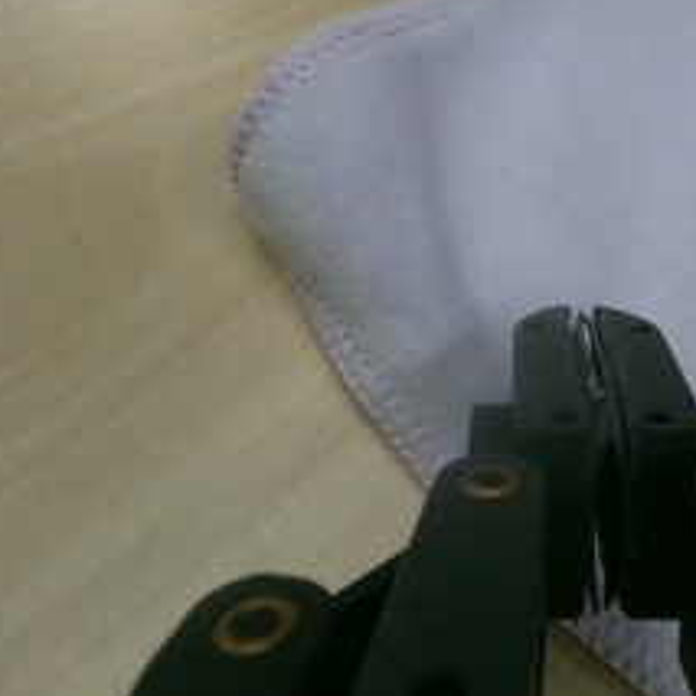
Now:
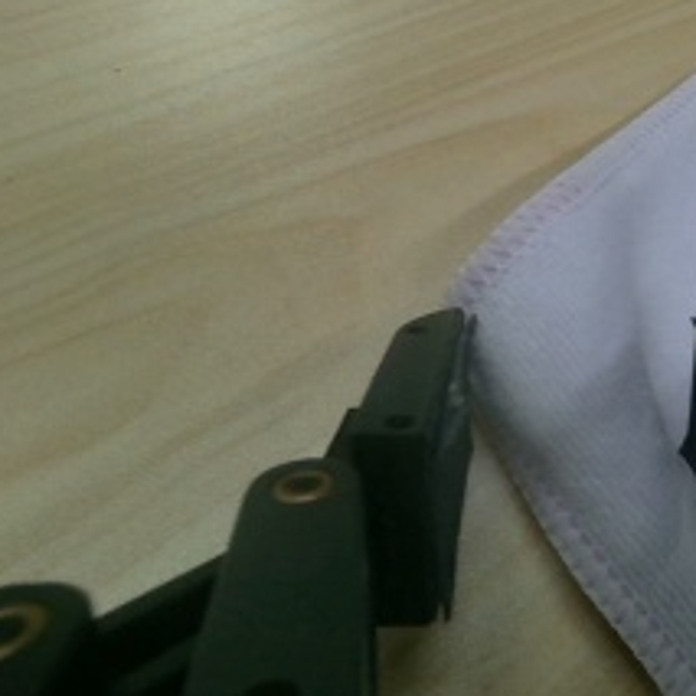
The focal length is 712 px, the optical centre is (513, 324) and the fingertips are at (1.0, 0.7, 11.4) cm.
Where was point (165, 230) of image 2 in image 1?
out of view
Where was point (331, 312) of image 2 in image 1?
[124, 246]
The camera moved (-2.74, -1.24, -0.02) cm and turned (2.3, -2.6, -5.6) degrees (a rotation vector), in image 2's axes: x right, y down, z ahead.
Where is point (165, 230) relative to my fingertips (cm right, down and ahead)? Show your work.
Same point in image 1: out of view, so can't triangulate
Depth by eye ≈ 12.4 cm
Right of the camera = (x − centre x) × depth / focal length = (165 − 513) × 12.4 / 712 = -6.1 cm
Down from the camera = (y − centre y) × depth / focal length = (230 − 324) × 12.4 / 712 = -1.6 cm
Offset = (right, down, depth) − fingertips = (-6.1, -1.6, 12.4) − (1.0, 0.7, 11.4) = (-7.1, -2.3, 1.0) cm
Between the fingers? no
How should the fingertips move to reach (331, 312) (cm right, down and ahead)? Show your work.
Same point in image 1: (124, 246)
Lens distortion: small
Without the rotation = (124, 246) rotated by (-2.3, 2.6, 5.6) degrees = (174, 241)
Shift in x = 174 − 331 = -157 px
Pixels from centre = 174 − 513 = -339 px
Depth = (focal length × move right − pixels from centre × move ahead) / shift = (712 × (-2.74) − (-339) × (-0.02)) / (-157) = (-1950.88 − 6.78) / (-157) = -1957.66 / (-157) = 12.5 cm
Right of the camera = (x − centre x) × depth / focal length = (331 − 513) × 12.5 / 712 = -3.2 cm
Down from the camera = (y − centre y) × depth / focal length = (312 − 324) × 12.5 / 712 = -0.2 cm
Offset = (right, down, depth) − fingertips = (-3.2, -0.2, 12.5) − (1.0, 0.7, 11.4) = (-4.2, -0.9, 1.1) cm
Between the fingers? maybe
